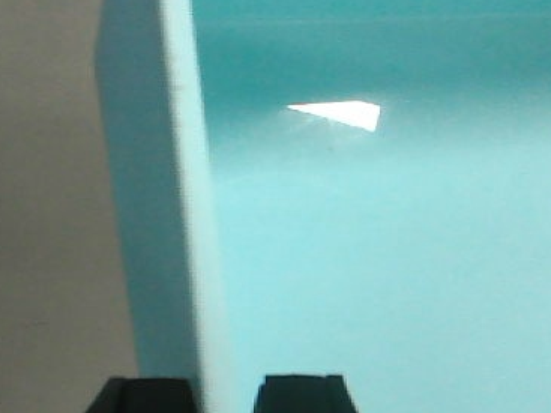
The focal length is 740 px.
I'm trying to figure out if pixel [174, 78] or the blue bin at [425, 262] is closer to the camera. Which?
Pixel [174, 78] is closest.
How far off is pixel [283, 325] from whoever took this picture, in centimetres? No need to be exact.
Depth: 21 cm.
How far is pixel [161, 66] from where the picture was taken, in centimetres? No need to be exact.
Roughly 12 cm from the viewpoint.
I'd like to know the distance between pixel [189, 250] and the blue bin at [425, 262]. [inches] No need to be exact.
About 5 in apart.
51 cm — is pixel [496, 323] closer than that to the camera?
Yes
